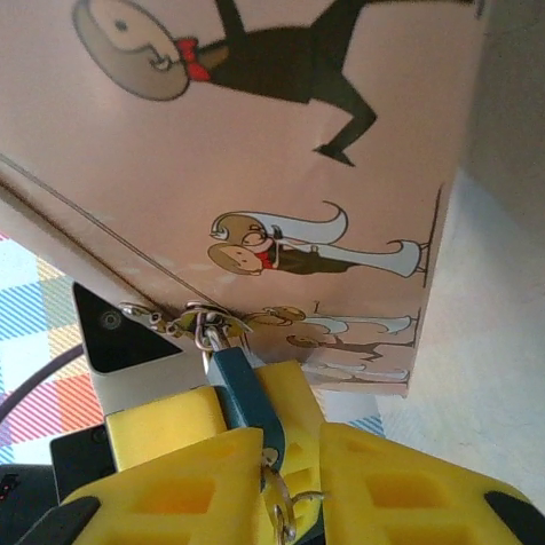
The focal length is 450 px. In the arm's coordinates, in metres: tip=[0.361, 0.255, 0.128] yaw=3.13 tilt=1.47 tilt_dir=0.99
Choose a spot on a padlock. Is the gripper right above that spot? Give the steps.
Padlock: pixel (242, 384)
Where the gripper would land: (288, 446)
Offset right in the image ≈ -0.014 m
Offset up in the image ≈ -0.008 m, after correcting for the viewing angle (in raw pixels, the point is above the landing spot)
Image right, in the arm's axes = (cos(yaw), sin(yaw)) = (cos(3.13), sin(3.13)) = (-1.000, 0.012)
Image up, in the arm's axes = (-sin(yaw), cos(yaw)) = (-0.012, -1.000)
Move = offset right × image right + offset up × image up = -0.014 × (-1.000, 0.012) + (-0.008) × (-0.012, -1.000) = (0.014, 0.008) m
Goal = tip + move = (0.361, 0.255) + (0.014, 0.008) = (0.375, 0.263) m
Distance to move = √(0.014² + 0.008²) = 0.016 m
Lined up (within 0.02 m)? 0.016 < 0.02, so yes
